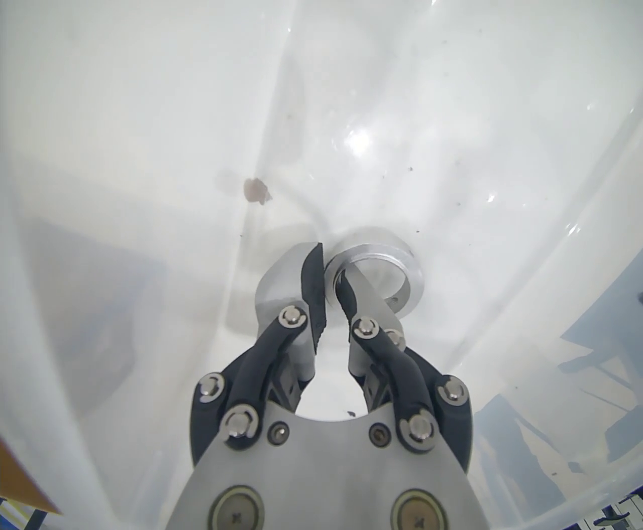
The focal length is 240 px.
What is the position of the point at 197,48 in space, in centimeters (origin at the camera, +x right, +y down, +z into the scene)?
(-4.3, -8.1, 8.5)

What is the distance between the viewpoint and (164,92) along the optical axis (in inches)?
3.60

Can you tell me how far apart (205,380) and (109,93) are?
12.0 centimetres

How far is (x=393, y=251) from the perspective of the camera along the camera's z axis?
12.8 cm

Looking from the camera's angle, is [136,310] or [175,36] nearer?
[175,36]

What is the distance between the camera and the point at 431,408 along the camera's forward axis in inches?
2.53

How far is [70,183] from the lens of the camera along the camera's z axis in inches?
4.23

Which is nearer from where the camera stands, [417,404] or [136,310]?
[417,404]

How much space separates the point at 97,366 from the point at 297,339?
179 mm

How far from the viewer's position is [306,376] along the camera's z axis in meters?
0.099

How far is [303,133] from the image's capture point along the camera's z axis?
11.3cm

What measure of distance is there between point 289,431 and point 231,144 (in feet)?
0.357

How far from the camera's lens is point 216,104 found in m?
0.095

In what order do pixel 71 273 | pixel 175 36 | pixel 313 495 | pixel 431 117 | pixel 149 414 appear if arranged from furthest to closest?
pixel 149 414 → pixel 71 273 → pixel 431 117 → pixel 175 36 → pixel 313 495

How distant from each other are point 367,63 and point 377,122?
0.024m

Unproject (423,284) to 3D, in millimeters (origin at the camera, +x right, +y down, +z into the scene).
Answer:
(63, 12, 135)

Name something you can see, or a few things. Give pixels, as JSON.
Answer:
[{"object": "silver metal ring", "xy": [397, 261]}]

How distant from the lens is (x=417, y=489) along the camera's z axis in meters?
0.049
